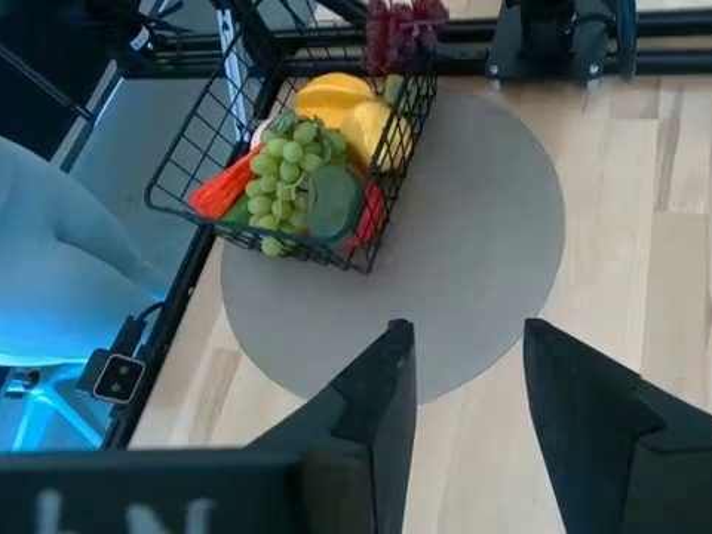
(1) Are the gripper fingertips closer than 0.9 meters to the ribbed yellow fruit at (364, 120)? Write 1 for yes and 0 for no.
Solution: 1
